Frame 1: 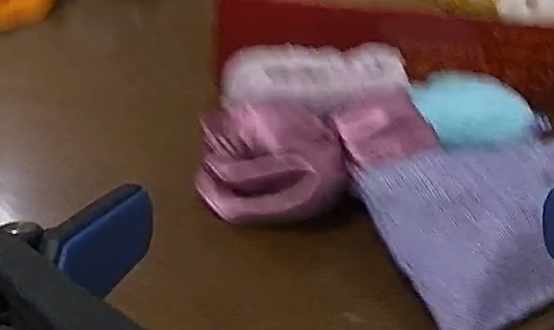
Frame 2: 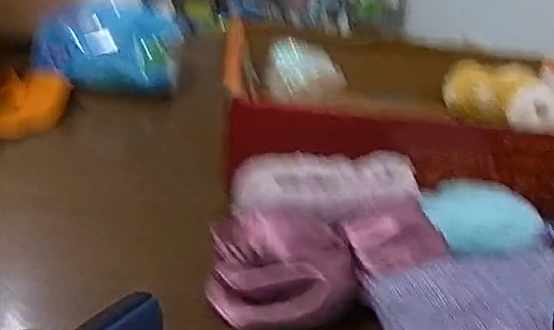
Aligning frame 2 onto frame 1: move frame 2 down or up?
Up
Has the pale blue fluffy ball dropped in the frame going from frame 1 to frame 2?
Yes
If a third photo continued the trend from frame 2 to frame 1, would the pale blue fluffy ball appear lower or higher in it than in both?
Higher
